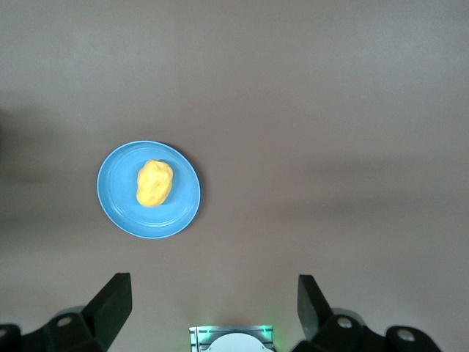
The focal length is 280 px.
The blue plate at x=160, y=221 lies roughly 43.6 cm from the fingertips.
